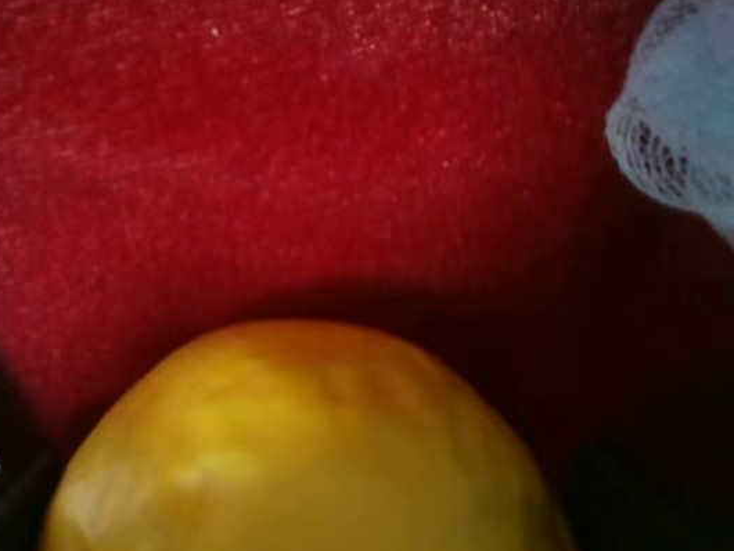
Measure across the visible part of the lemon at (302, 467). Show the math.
Actual size ~ 5.4 cm
Endpoints: (67, 467), (536, 467)
Size in the image = 536 - 67 = 469 px
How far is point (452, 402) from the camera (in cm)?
9.4
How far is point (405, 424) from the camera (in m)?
0.088
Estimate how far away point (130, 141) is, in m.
0.107
